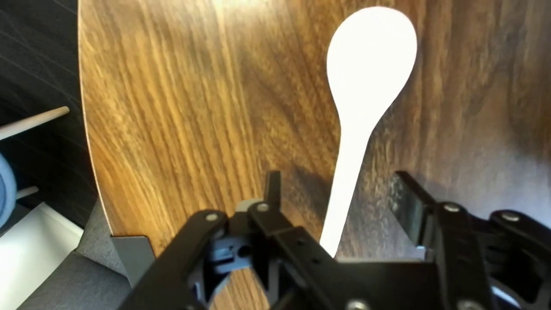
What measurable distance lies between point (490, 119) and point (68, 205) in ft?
6.435

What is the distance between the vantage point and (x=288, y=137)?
0.565 feet

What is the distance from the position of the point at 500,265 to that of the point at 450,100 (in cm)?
7.8

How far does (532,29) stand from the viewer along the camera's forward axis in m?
0.138

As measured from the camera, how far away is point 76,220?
1.711 metres

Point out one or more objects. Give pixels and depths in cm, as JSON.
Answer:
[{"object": "spoon", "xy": [371, 56], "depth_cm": 14.0}]

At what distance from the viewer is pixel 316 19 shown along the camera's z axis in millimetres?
145

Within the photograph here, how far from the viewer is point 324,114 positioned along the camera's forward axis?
0.539 ft

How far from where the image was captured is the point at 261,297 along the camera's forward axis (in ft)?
0.756

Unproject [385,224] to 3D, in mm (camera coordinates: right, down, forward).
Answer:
(65, 42, 191)

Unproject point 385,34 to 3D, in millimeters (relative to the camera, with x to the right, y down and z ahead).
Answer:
(47, -53, 138)

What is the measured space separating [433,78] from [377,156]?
4.7cm

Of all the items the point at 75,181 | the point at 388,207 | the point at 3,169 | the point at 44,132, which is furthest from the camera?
the point at 75,181

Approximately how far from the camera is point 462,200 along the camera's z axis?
0.585ft

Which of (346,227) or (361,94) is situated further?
(346,227)

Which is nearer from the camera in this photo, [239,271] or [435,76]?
[435,76]

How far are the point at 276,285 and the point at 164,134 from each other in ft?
0.372

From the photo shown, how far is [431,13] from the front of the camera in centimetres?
13.9
